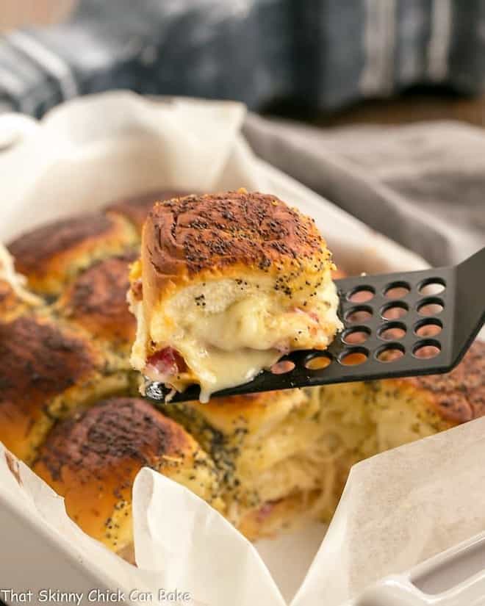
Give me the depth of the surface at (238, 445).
49.5 cm

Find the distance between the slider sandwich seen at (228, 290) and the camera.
43.4 cm

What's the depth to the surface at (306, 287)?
43.8 cm

